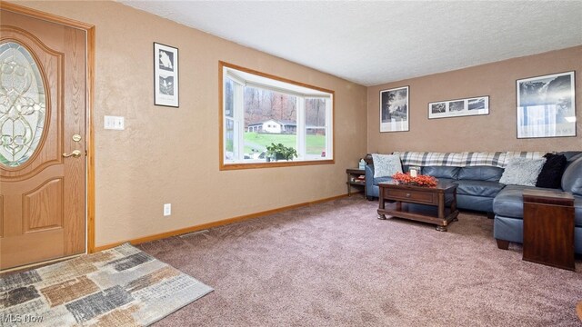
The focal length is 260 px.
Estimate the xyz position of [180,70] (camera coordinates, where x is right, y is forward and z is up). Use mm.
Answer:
(-1269, 2980, 1071)

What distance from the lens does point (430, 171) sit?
4.70 m

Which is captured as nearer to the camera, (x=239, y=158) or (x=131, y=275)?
(x=131, y=275)

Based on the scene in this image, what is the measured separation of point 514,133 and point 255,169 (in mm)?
4163

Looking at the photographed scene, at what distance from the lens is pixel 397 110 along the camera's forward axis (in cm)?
545

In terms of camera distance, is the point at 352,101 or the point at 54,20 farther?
the point at 352,101

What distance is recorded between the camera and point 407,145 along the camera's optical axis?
5352mm

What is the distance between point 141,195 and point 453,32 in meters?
4.10

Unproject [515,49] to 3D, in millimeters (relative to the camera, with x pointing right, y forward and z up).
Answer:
(3246, 3756, 1652)

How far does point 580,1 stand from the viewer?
2557 millimetres

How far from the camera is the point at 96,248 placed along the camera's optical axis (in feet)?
8.08

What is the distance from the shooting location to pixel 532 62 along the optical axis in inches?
157

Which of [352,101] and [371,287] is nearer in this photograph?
[371,287]

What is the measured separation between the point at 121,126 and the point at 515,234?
12.9 ft

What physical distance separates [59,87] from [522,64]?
19.7ft

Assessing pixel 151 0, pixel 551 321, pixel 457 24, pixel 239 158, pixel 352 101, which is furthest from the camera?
pixel 352 101

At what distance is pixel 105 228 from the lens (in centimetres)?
251

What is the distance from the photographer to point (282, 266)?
7.12ft

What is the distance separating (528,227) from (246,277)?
241 cm

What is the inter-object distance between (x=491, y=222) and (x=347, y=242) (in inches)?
86.5

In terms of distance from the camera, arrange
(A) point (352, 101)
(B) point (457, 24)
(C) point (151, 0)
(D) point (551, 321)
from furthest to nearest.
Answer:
(A) point (352, 101)
(B) point (457, 24)
(C) point (151, 0)
(D) point (551, 321)

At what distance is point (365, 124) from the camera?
5.84m

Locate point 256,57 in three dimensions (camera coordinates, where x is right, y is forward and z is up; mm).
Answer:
(-494, 3760, 1536)
